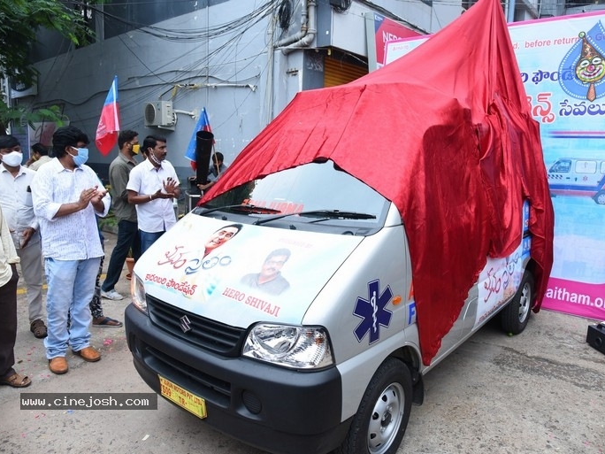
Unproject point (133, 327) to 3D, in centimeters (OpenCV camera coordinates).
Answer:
(-103, 61, 277)

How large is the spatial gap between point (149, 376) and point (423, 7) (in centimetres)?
1026

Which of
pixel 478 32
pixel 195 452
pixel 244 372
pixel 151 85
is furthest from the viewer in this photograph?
pixel 151 85

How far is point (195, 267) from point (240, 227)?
14.9 inches

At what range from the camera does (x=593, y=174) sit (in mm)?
5212

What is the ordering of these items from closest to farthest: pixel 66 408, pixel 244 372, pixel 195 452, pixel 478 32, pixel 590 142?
pixel 244 372, pixel 195 452, pixel 66 408, pixel 478 32, pixel 590 142

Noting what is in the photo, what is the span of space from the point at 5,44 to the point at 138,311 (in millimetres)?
10419

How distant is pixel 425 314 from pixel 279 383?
42.7 inches

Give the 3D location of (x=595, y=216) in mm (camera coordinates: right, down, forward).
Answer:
(3451, -125, 5196)

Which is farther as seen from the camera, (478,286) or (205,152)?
(205,152)

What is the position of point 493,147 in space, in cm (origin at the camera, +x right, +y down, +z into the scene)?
(153, -64, 356)

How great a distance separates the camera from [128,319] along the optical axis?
9.31 feet

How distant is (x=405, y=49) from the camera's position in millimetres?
6874

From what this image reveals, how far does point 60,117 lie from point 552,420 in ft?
39.6

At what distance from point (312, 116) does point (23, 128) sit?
9529mm

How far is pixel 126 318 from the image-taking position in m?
2.88

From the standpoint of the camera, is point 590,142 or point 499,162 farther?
point 590,142

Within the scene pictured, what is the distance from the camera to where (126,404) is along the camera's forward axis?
3.33m

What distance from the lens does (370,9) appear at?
28.8 ft

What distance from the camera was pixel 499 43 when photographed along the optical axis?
4455 mm

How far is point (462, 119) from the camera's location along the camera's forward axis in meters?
3.19

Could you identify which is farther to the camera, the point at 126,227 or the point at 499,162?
the point at 126,227

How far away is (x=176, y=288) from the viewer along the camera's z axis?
2.56 metres
